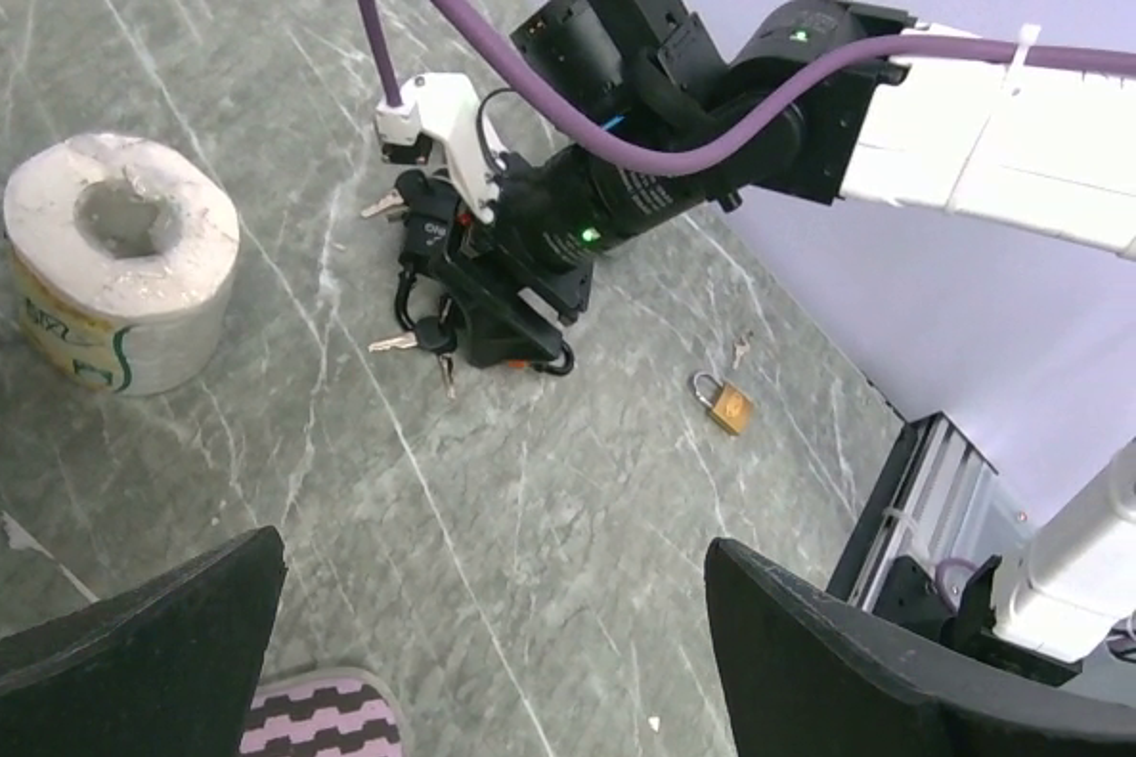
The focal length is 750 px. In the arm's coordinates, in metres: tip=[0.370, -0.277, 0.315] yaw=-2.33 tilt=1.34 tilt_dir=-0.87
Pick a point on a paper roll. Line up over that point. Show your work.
Paper roll: pixel (123, 234)
Where the gripper would land: (264, 704)
Gap right in the image ≈ -0.109 m
Gap up in the image ≈ 0.195 m
Image right, in the arm's axes = (cos(yaw), sin(yaw)) = (cos(-2.33), sin(-2.33)) = (-0.688, -0.725)
Image up, in the arm's axes = (-sin(yaw), cos(yaw)) = (0.725, -0.688)
Move = gap right × image right + gap up × image up = -0.109 × (-0.688, -0.725) + 0.195 × (0.725, -0.688) = (0.216, -0.055) m
New position = tip + move = (0.370, -0.277) + (0.216, -0.055) = (0.586, -0.332) m
Distance to move = √(0.216² + (-0.055)²) = 0.223 m
Lined up already (within 0.02 m)? 0.223 ≥ 0.02, so no
